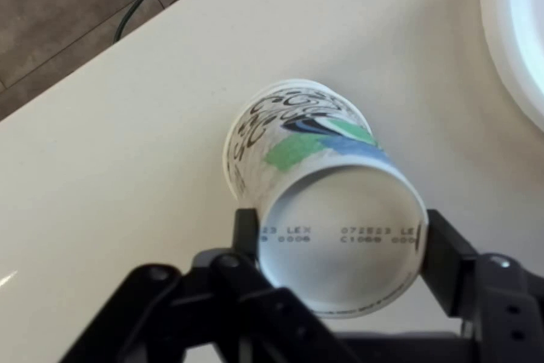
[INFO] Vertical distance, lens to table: 288 mm.
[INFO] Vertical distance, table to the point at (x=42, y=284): 0 mm.
